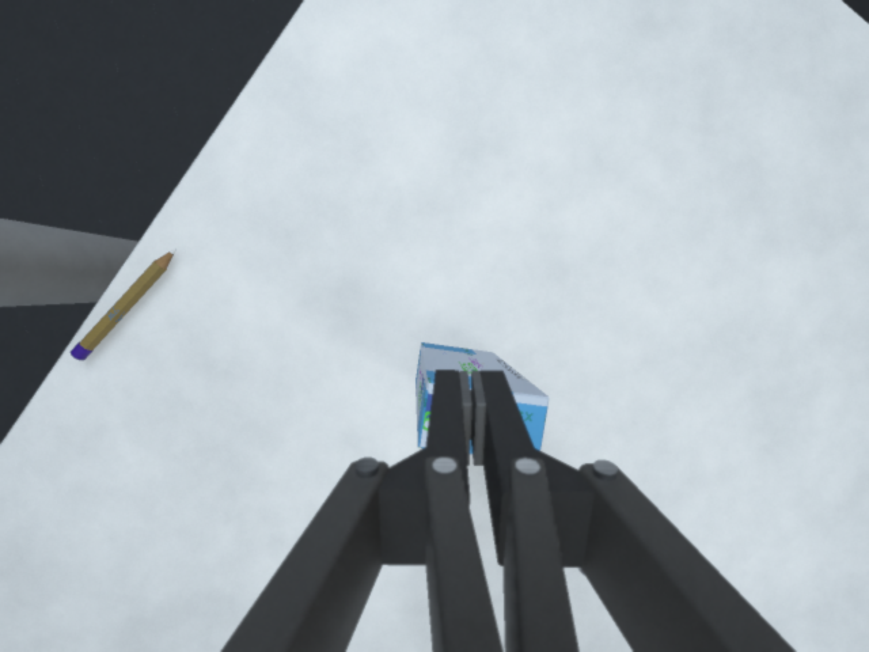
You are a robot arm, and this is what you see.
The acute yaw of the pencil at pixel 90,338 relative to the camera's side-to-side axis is 47°.
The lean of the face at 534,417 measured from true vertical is 90°.
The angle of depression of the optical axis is 85°.
